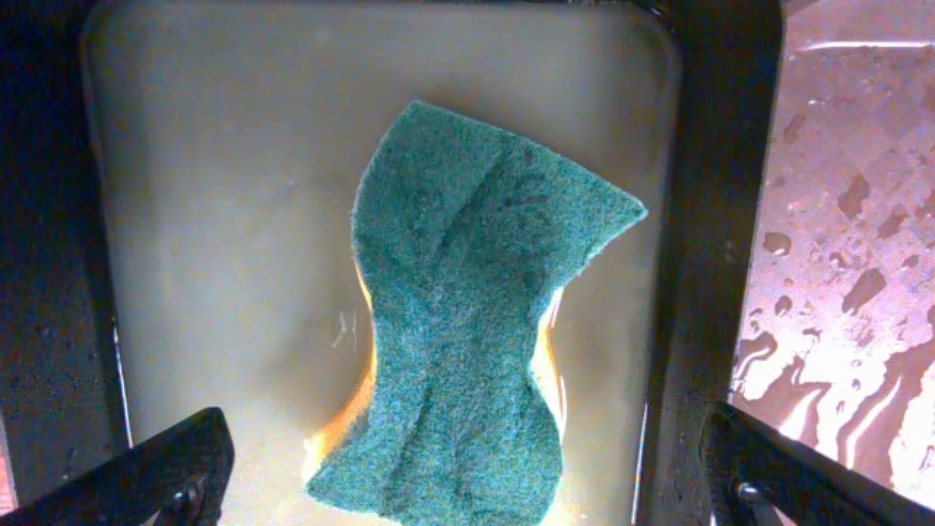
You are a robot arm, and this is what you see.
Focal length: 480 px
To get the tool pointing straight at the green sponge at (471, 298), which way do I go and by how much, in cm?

right: 0.1 cm, up: 0.8 cm

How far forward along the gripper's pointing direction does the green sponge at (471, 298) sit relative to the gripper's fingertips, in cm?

roughly 3.8 cm

